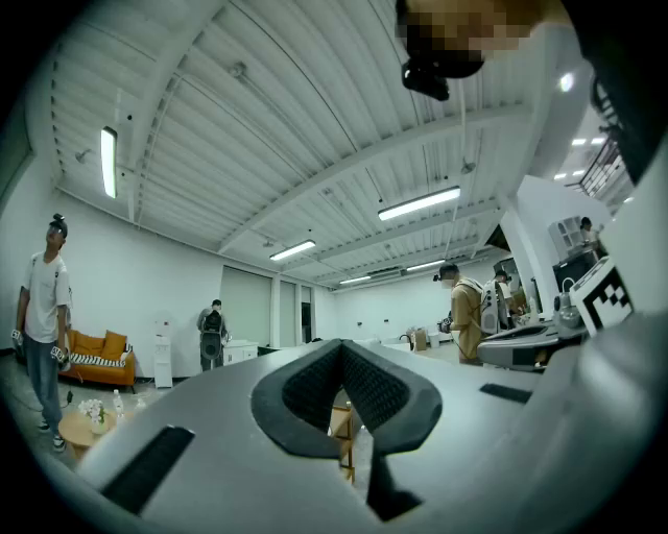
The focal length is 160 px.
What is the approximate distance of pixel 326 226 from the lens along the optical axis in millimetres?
2802

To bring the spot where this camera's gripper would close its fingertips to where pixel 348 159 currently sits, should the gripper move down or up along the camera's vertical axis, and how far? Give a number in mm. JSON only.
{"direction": "up", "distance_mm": 1188}

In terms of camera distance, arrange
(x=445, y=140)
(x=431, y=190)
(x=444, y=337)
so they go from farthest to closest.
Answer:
(x=444, y=337)
(x=431, y=190)
(x=445, y=140)

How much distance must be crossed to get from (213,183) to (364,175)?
1.937 metres

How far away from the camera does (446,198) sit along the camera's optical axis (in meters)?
1.740

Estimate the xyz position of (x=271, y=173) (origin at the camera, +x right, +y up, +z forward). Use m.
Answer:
(-0.780, 1.077, 1.640)

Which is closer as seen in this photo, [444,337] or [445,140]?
[445,140]

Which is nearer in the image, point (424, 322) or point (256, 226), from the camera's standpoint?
point (256, 226)

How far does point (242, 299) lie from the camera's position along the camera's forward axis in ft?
11.344

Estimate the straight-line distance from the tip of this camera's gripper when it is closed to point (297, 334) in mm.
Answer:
5122

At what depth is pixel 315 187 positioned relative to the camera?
1.701m

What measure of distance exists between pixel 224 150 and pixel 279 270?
3453mm

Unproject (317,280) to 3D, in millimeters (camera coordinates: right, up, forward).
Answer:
(-695, -538, 5400)

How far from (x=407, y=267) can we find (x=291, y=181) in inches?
160.64

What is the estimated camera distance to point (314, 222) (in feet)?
8.756

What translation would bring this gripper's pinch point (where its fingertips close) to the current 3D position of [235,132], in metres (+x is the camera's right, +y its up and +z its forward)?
(-0.993, 1.320, 0.983)

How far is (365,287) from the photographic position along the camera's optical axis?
5704mm

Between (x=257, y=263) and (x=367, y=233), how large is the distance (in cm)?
280.3

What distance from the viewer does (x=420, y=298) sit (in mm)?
4836

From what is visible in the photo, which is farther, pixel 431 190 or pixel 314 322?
pixel 314 322

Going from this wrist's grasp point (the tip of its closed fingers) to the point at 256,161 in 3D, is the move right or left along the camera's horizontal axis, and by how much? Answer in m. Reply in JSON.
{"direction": "left", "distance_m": 0.908}

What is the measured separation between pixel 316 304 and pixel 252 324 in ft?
7.770

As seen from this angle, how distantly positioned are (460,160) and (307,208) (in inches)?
87.58

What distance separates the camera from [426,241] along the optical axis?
360.7 cm

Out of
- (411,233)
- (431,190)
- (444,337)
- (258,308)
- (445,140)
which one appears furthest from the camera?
(444,337)

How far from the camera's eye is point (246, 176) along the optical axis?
63.70 inches

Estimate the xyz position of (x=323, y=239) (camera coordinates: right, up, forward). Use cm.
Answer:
(-31.0, 52.3, 324.1)
